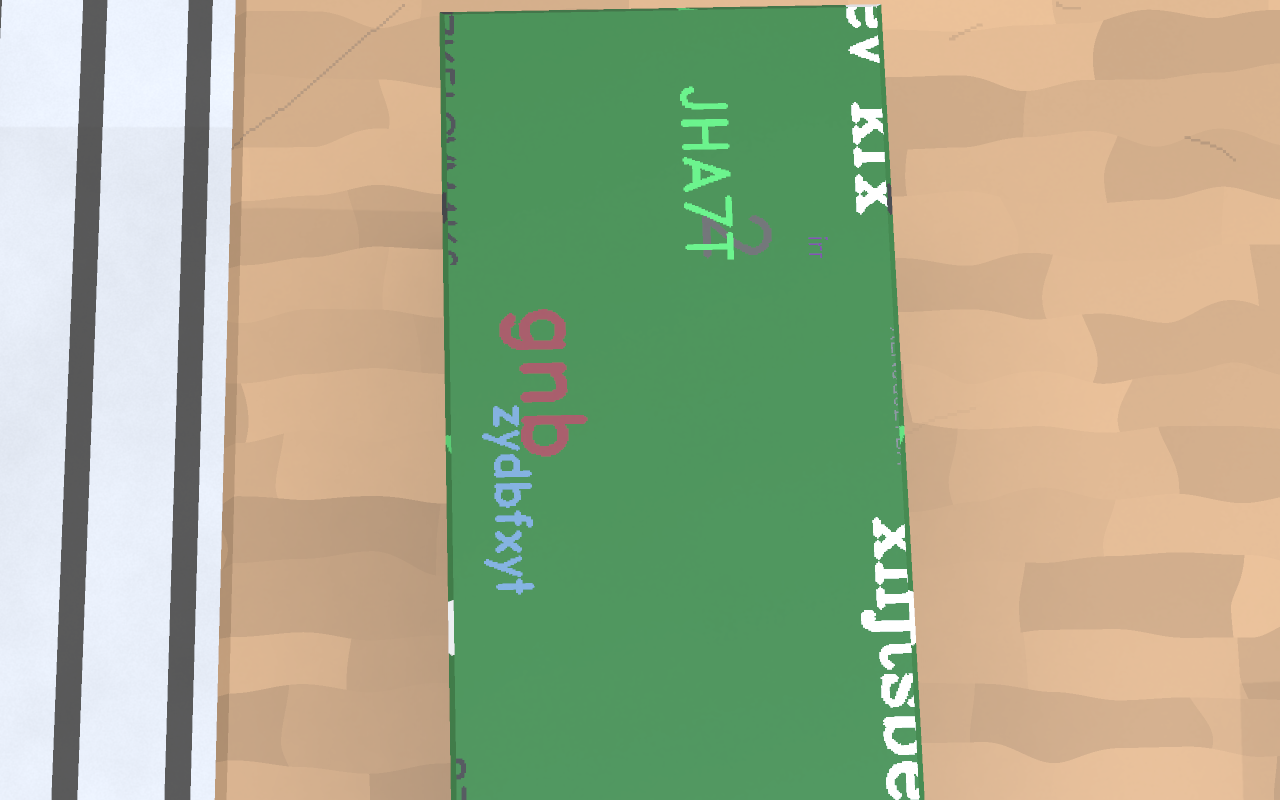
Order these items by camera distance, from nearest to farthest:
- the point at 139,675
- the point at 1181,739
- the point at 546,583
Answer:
the point at 546,583 < the point at 1181,739 < the point at 139,675

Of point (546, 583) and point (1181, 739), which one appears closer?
point (546, 583)

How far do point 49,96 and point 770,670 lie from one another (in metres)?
0.913

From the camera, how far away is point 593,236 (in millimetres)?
667

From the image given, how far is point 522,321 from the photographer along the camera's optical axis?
66.2cm

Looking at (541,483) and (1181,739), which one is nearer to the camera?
(541,483)

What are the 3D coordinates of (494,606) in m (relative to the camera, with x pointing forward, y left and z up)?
(0.646, 0.020, -0.029)

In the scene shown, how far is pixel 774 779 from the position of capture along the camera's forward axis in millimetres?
637

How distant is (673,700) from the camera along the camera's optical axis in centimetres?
64.1

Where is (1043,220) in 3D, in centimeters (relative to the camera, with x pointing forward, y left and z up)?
(75.6, -6.6, 2.9)

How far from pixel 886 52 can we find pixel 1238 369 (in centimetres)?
7.9

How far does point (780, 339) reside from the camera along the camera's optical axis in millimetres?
662

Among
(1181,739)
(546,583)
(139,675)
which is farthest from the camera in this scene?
(139,675)

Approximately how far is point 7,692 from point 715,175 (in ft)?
2.655

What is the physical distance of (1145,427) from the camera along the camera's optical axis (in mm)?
743

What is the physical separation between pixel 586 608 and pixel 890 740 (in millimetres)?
46

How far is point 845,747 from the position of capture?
63.9 centimetres

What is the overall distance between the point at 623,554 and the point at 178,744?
0.806m

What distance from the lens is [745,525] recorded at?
65.1 cm

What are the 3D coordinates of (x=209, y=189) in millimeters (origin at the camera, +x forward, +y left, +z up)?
(1509, 140, 69)

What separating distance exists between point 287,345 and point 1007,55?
0.129m

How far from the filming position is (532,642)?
0.644m
